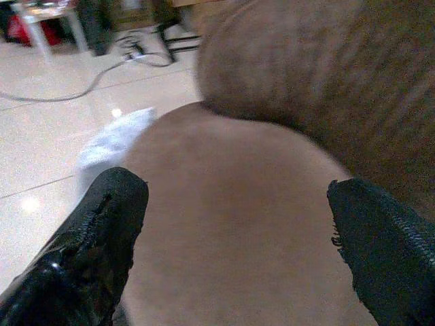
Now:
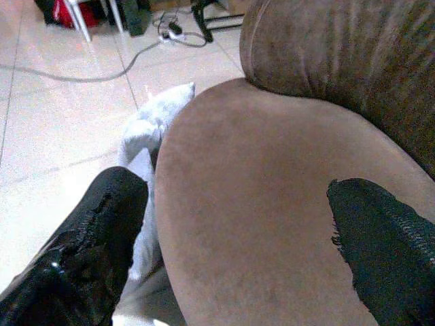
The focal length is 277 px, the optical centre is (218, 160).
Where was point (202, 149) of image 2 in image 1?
[157, 175]
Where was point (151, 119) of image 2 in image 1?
[108, 145]
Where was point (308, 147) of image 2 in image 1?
[258, 169]
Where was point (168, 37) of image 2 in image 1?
[131, 57]
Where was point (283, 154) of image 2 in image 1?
[234, 177]
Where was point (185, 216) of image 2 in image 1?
[140, 242]
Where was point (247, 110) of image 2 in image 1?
[202, 134]
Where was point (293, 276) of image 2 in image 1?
[242, 294]
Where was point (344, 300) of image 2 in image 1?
[288, 314]
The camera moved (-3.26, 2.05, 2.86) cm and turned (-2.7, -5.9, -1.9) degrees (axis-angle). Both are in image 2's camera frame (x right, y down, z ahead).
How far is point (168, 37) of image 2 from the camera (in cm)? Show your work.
In image 1: (131, 57)
Lens distortion: small
Without the rotation = (131, 57) rotated by (2.7, 5.9, 1.9) degrees = (164, 42)
Shift in y = 42 − 37 = 5 px, too small to triangulate
Depth by eye ≈ 166.1 cm
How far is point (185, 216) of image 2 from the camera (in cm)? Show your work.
In image 1: (140, 242)
Lens distortion: small
Without the rotation = (140, 242) rotated by (2.7, 5.9, 1.9) degrees = (168, 224)
Shift in x = 168 − 185 = -17 px
Pixels from centre = 168 − 218 = -50 px
Depth = (focal length × move right − pixels from centre × move ahead) ÷ shift = (277 × (-3.26) − (-50) × 2.86) ÷ (-17) = (-903.02 − (-143)) ÷ (-17) = -760.02 ÷ (-17) = 44.7 cm
